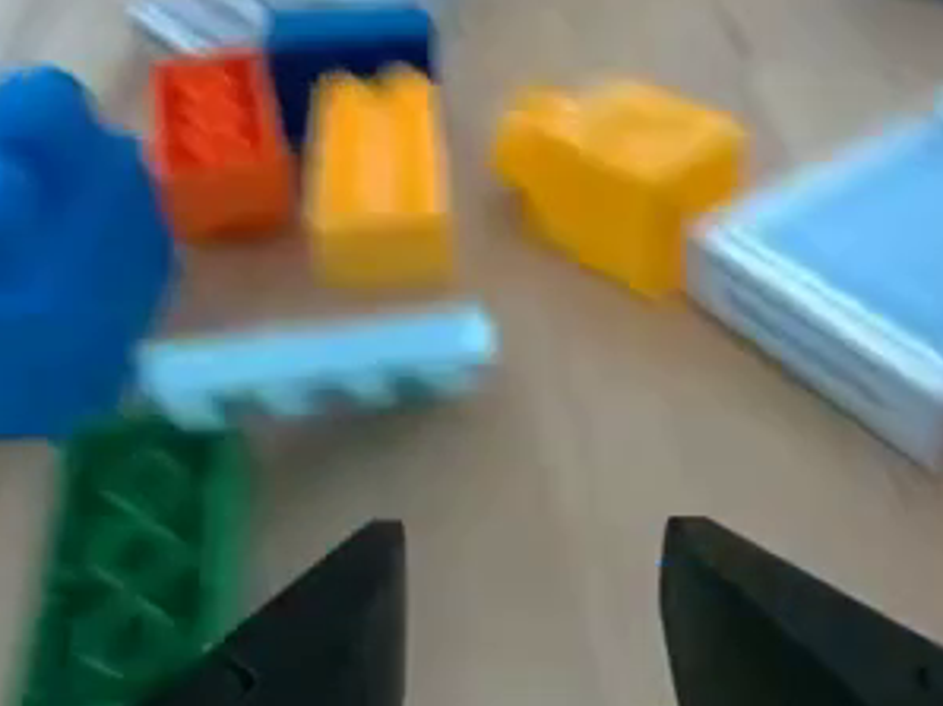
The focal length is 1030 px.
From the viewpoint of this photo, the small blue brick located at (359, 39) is 27.5 centimeters away.
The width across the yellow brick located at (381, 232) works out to 3.3 centimeters.
